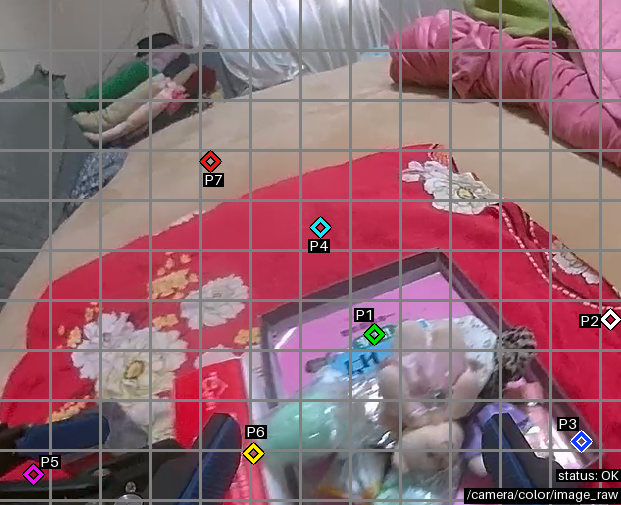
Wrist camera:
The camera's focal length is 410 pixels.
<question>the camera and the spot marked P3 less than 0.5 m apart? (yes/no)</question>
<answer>yes</answer>
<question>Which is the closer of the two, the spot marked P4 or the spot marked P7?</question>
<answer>the spot marked P4</answer>
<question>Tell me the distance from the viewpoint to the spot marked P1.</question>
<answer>roughly 0.422 m</answer>
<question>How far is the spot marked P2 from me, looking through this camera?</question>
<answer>roughly 0.326 m</answer>
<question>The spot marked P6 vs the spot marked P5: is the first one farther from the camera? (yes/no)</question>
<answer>no</answer>
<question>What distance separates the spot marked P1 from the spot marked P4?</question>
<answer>roughly 0.249 m</answer>
